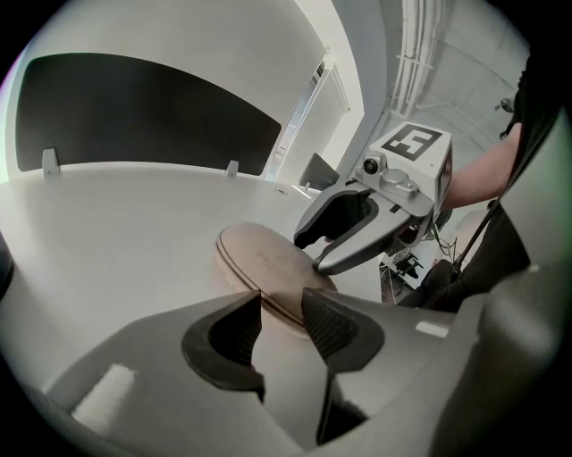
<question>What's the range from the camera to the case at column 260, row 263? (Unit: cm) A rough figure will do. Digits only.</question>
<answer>11</answer>
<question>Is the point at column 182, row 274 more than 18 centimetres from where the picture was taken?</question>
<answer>no</answer>
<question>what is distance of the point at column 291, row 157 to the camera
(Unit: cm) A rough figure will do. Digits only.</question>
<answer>107</answer>
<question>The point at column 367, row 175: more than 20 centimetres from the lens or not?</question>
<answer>no</answer>
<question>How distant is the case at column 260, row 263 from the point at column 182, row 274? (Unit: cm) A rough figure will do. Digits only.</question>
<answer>9</answer>
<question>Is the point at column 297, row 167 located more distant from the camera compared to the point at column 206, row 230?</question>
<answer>yes</answer>
